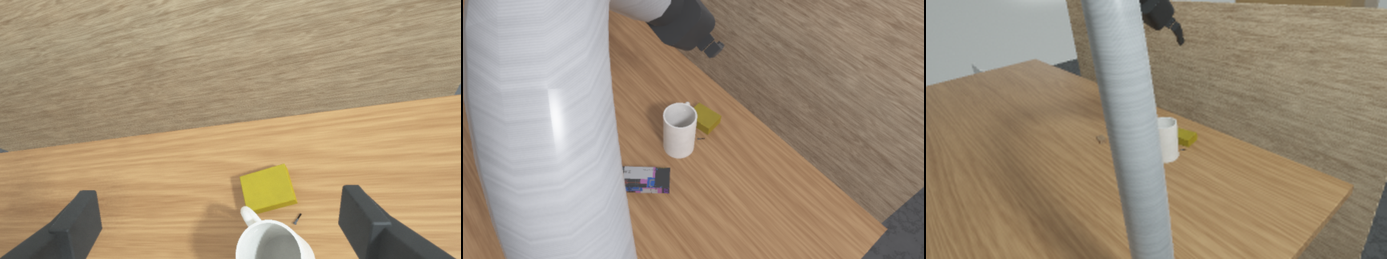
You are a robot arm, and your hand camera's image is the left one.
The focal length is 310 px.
> distance from camera to the mug near (x=273, y=256)?
42.6 cm.
> How far is the mug near (x=273, y=256) from the tool's pointing line, up or down, in the wrist camera image?
Go 24.3 cm down.
> Looking at this frame, should the TCP go left to align with the block near (x=268, y=189)? Yes or no?
No.
